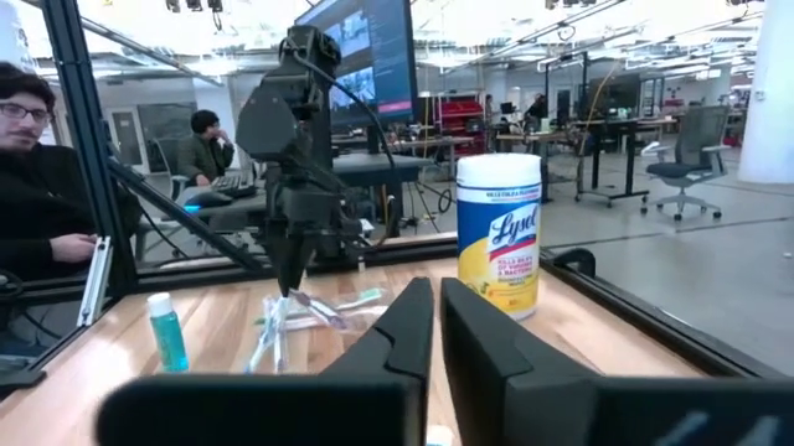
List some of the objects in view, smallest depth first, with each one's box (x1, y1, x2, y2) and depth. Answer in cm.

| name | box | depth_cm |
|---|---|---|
| small teal bottle | [148, 292, 189, 373] | 45.2 |
| large monitor | [295, 0, 417, 128] | 113.0 |
| black keyboard | [211, 176, 257, 198] | 124.0 |
| gray office chair | [641, 107, 729, 222] | 427.4 |
| large monitor | [586, 74, 641, 115] | 479.0 |
| black standing desk | [574, 119, 649, 207] | 504.5 |
| black standing desk | [496, 131, 568, 204] | 555.8 |

